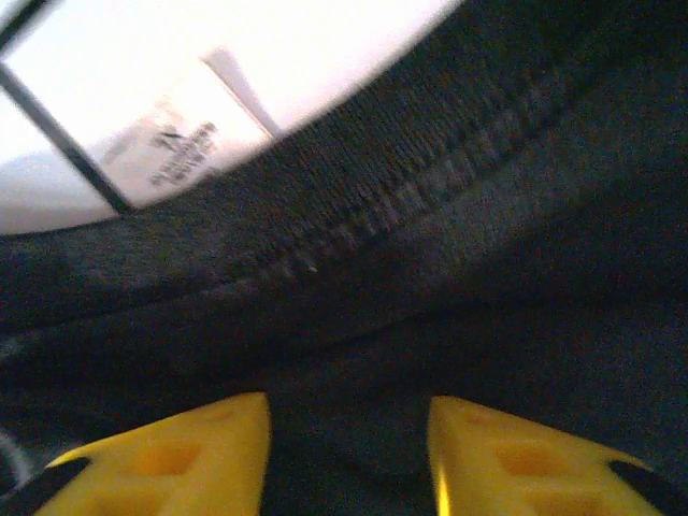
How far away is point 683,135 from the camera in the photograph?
7.9 centimetres

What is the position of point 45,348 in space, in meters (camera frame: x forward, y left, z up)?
(0.092, 0.065, -0.019)

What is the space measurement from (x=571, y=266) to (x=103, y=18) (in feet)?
0.341

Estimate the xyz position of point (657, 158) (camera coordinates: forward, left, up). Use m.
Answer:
(0.081, -0.060, 0.020)

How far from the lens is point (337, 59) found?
0.260 feet

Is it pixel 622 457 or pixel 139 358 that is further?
pixel 139 358

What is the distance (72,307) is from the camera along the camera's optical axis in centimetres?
9.0

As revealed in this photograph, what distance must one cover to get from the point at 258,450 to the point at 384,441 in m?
0.029

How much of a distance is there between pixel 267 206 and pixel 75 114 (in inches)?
1.64

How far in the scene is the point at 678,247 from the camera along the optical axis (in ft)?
0.280

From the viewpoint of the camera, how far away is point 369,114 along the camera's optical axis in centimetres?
8.2

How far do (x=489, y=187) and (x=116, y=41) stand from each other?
7.7cm

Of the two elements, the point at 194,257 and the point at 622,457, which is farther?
the point at 194,257

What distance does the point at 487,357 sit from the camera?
0.094m

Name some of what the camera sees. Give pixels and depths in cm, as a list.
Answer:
- white tag (177,140): 8.4 cm

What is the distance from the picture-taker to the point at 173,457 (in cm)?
7.2

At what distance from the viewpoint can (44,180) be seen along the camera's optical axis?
8.7 cm
